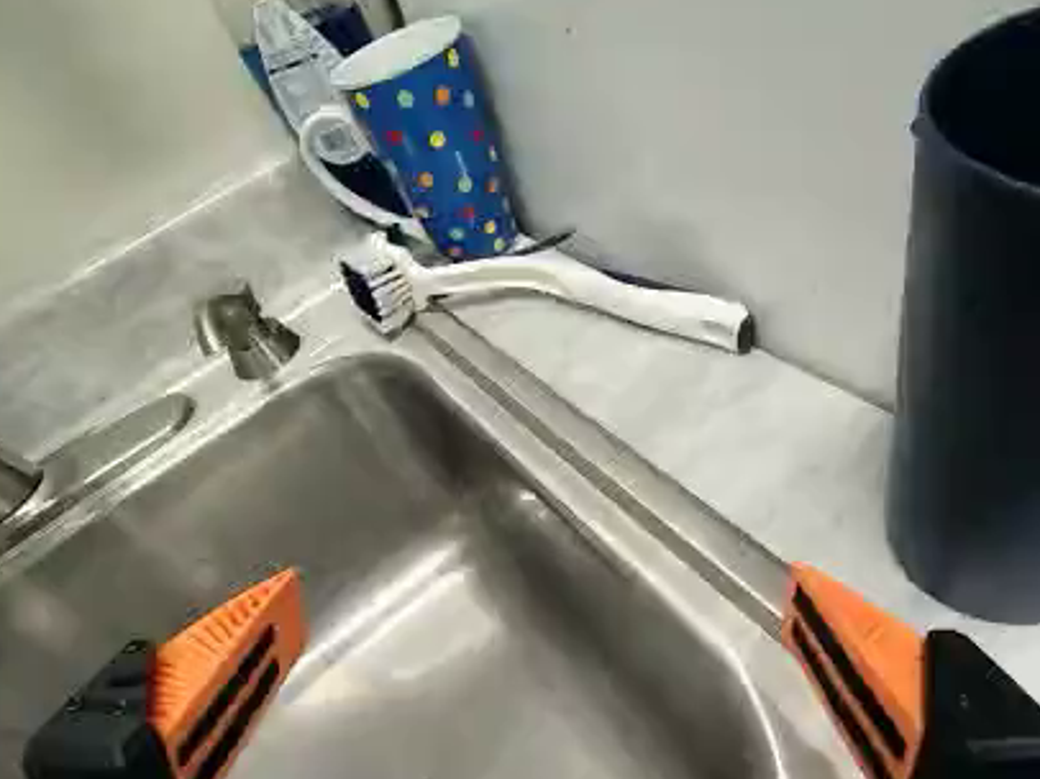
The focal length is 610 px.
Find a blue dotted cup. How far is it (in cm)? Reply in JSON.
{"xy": [416, 90], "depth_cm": 35.8}
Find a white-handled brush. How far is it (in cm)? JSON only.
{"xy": [393, 288], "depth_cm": 40.8}
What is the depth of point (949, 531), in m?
0.188
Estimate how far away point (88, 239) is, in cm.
45.3
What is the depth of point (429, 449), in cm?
46.1
